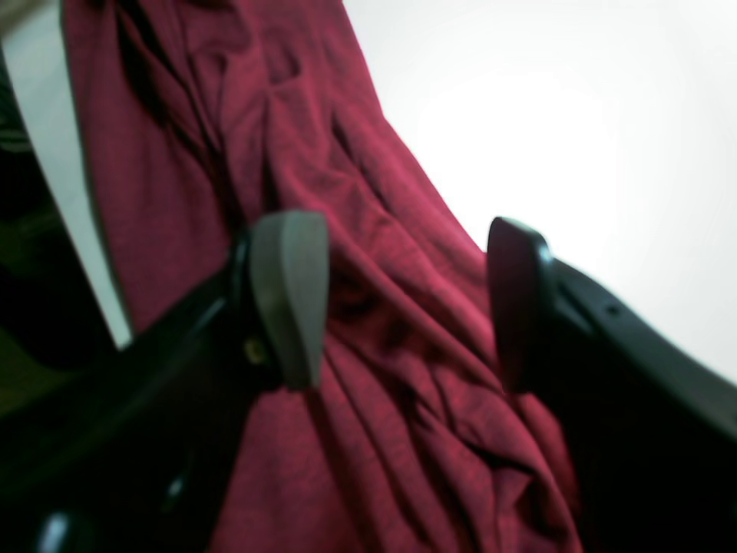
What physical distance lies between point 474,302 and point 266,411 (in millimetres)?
106

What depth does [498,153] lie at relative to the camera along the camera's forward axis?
0.794ft

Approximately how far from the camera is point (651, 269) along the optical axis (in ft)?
0.706

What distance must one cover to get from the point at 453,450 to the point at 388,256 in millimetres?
89

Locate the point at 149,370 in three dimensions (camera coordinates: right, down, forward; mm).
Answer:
(-32, 14, 65)

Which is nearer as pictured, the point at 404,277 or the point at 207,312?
the point at 207,312

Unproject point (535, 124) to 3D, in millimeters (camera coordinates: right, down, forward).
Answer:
(102, -93, 249)

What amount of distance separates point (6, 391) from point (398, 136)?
127.3 cm

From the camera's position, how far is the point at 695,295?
0.210 meters

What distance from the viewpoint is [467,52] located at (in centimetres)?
26.9

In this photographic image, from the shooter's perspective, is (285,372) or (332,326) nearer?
(285,372)

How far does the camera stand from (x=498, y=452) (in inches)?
6.58

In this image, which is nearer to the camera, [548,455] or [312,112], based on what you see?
[548,455]

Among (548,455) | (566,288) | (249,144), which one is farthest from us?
(249,144)

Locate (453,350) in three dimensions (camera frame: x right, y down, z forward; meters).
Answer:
(0.037, 0.032, 0.182)

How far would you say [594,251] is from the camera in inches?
8.63

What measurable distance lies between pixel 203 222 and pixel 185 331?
0.160 m

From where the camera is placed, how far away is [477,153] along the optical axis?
242 millimetres

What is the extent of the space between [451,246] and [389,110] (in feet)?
0.322

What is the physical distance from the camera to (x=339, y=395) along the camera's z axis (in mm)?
182

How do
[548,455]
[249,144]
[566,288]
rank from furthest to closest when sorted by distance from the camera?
[249,144]
[548,455]
[566,288]

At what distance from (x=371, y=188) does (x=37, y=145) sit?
0.175 meters

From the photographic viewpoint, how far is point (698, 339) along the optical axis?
20.2cm
